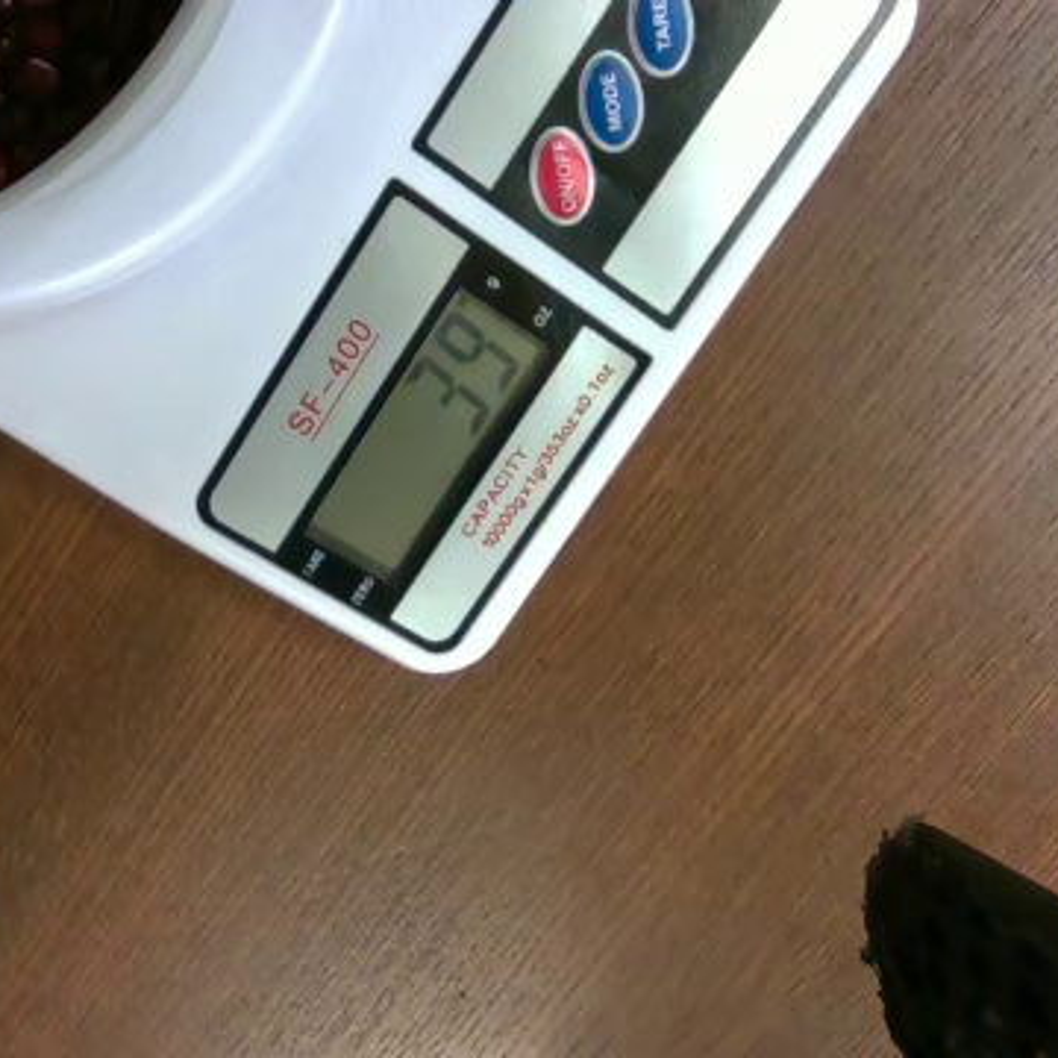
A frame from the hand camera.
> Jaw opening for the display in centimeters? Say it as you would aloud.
Two centimetres
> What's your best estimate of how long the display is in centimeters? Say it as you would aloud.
Five centimetres
